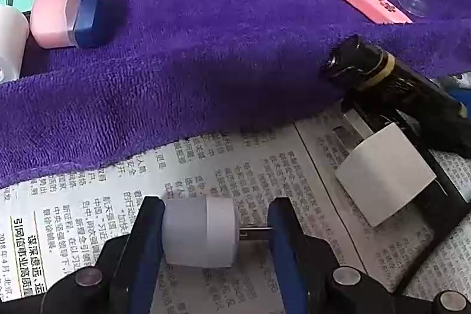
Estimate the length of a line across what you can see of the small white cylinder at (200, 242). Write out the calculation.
Actual span ~ 2.3 cm
Opposite edges: (199, 268), (202, 195)
Span in pixels = sqrt((202 - 199)**2 + (268 - 195)**2) = 73 px
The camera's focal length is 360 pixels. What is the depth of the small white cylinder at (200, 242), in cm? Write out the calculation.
Depth = focal length * actual span / span in pixels = 360 * 2.3 / 73 = 11.3 cm
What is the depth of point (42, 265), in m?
0.110
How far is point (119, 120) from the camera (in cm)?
12.5
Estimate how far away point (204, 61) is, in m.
0.123
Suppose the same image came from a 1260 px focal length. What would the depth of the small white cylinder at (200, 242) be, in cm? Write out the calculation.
Depth = focal length * actual span / span in pixels = 1260 * 2.3 / 73 = 39.7 cm
